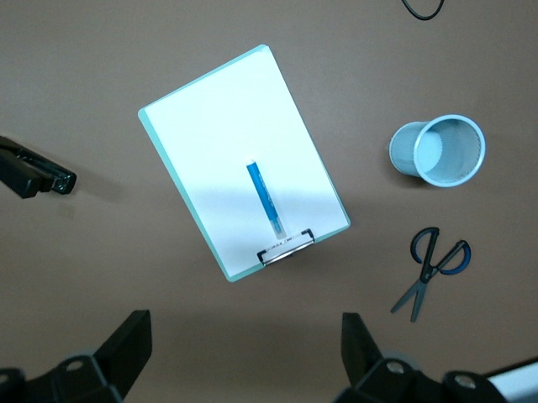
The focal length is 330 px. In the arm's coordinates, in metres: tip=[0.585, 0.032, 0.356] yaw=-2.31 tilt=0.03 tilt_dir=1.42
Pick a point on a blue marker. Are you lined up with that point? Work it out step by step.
Blue marker: pixel (270, 209)
Spot straight below the gripper: (267, 211)
Offset right in the image ~ 0.004 m
Offset up in the image ~ 0.003 m
Image right, in the arm's axes = (cos(yaw), sin(yaw)) = (cos(-2.31), sin(-2.31)) = (-0.674, -0.739)
Image up, in the arm's axes = (-sin(yaw), cos(yaw)) = (0.739, -0.674)
Move = offset right * image right + offset up * image up = 0.004 * (-0.674, -0.739) + 0.003 * (0.739, -0.674) = (0.000, -0.005) m
New position = tip + move = (0.585, 0.032) + (0.000, -0.005) = (0.585, 0.027) m
Length of the move = sqrt(0.000**2 + (-0.005)**2) = 0.005 m
Lined up (within 0.02 m)? 0.005 < 0.02, so yes
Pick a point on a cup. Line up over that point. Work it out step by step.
Cup: pixel (441, 150)
Spot straight below the gripper: (267, 211)
Offset right in the image ~ 0.265 m
Offset up in the image ~ 0.091 m
Image right, in the arm's axes = (cos(yaw), sin(yaw)) = (cos(-2.31), sin(-2.31)) = (-0.674, -0.739)
Image up, in the arm's axes = (-sin(yaw), cos(yaw)) = (0.739, -0.674)
Move = offset right * image right + offset up * image up = 0.265 * (-0.674, -0.739) + 0.091 * (0.739, -0.674) = (-0.111, -0.257) m
New position = tip + move = (0.585, 0.032) + (-0.111, -0.257) = (0.474, -0.225) m
Length of the move = sqrt((-0.111)**2 + (-0.257)**2) = 0.280 m
Already lined up (within 0.02 m)? 0.280 >= 0.02, so no
